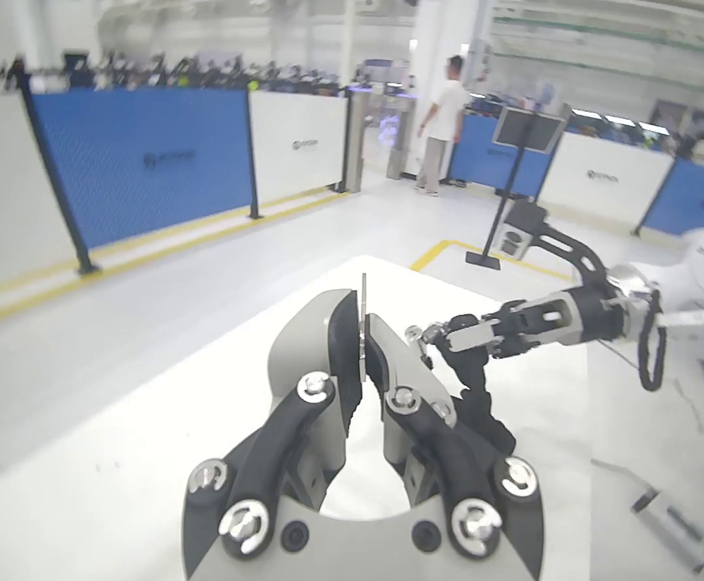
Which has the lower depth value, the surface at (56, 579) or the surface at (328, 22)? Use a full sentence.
When the surface at (56, 579) and the surface at (328, 22) are compared by distance to the camera, the closer is the surface at (56, 579).

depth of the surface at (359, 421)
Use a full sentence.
Relative to the camera, the surface at (359, 421) sits at a depth of 42 cm.

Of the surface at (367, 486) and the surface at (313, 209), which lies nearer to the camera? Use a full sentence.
When the surface at (367, 486) and the surface at (313, 209) are compared by distance to the camera, the closer is the surface at (367, 486).

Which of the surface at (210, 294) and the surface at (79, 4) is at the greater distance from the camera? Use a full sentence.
Between the surface at (210, 294) and the surface at (79, 4), the more distant from the lens is the surface at (79, 4).

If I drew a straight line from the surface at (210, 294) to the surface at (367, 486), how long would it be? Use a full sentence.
Between the surface at (210, 294) and the surface at (367, 486), the distance is 194 cm.

